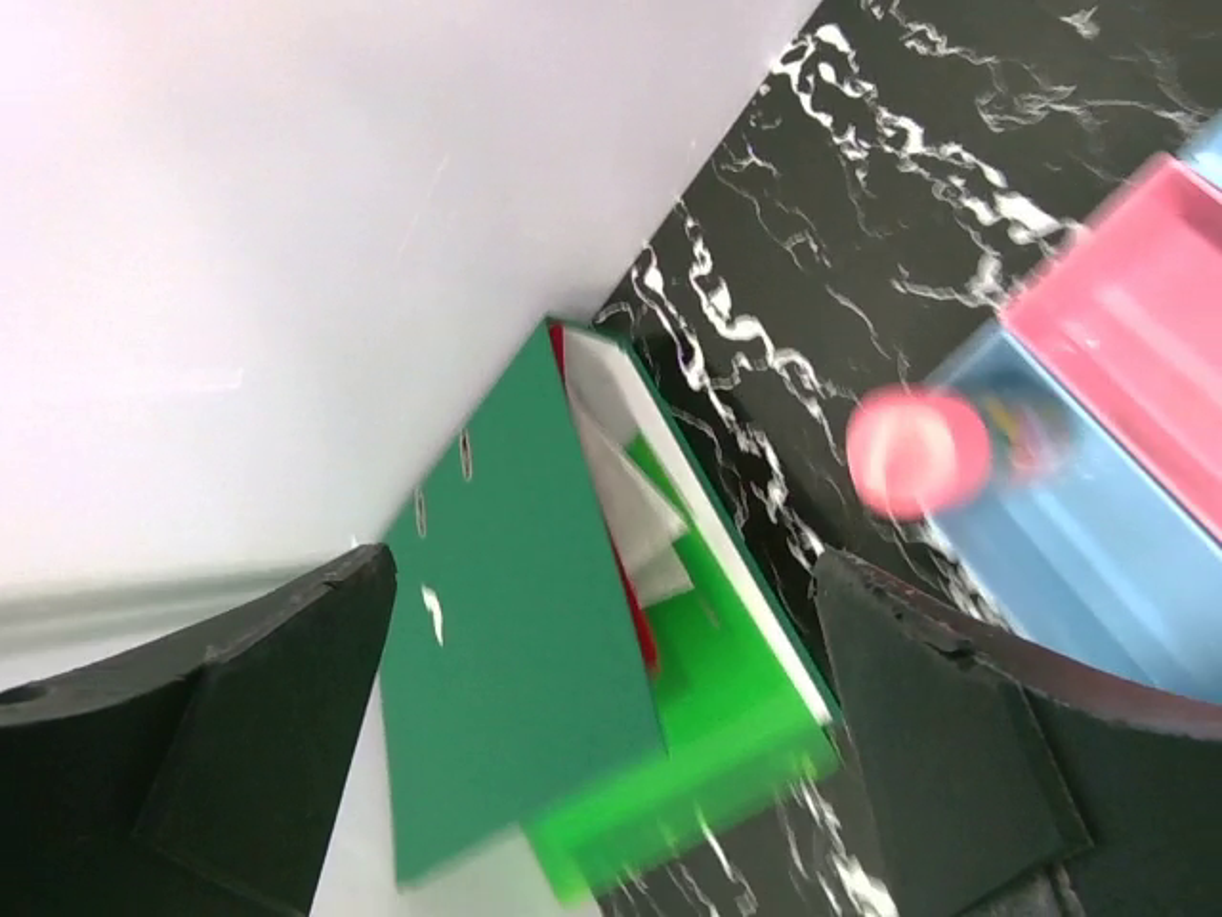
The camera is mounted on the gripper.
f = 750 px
Prompt: I need the width of the pink disc. (in inches)
Response: Just about 1.9 in.

